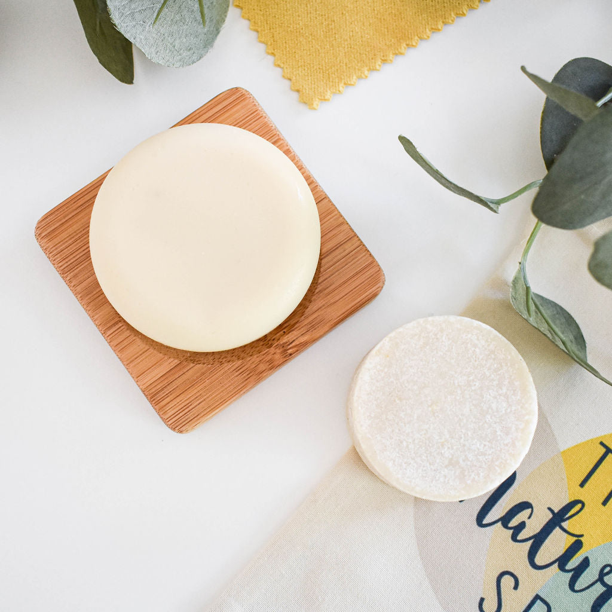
the round shampoo bar at <205, 237> grasp width: 71 mm.
object width the square wooden soap dish at <233, 367>: 97 mm.
the round shampoo bar at <205, 237> distance from lens: 266 mm.
true length of the dark green leaf at <444, 178>: 35 mm.
deeper of the dark green leaf at <444, 178> and the square wooden soap dish at <233, 367>: The square wooden soap dish.
